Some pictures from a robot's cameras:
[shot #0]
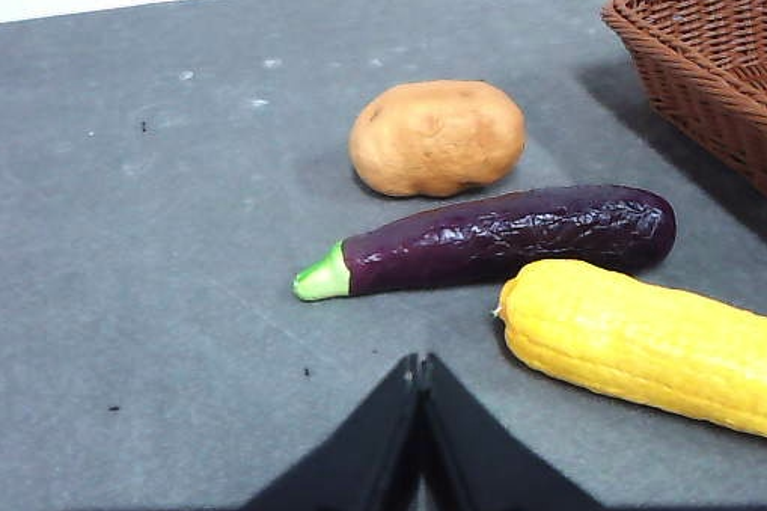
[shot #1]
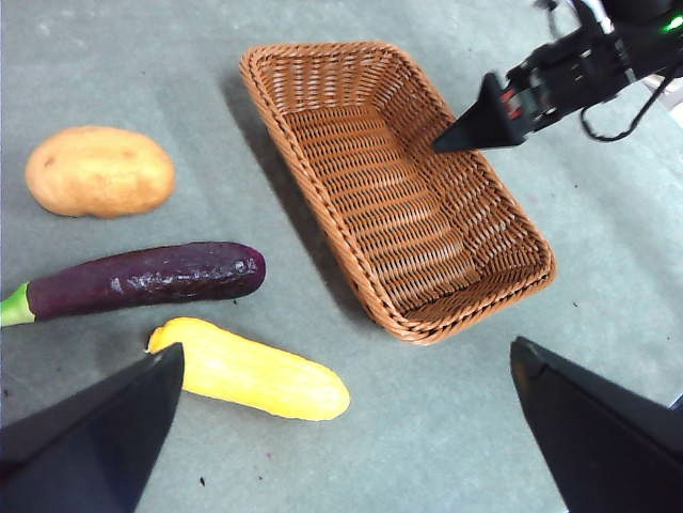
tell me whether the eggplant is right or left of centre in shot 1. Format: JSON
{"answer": "left"}
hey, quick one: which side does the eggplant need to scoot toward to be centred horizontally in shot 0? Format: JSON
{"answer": "left"}
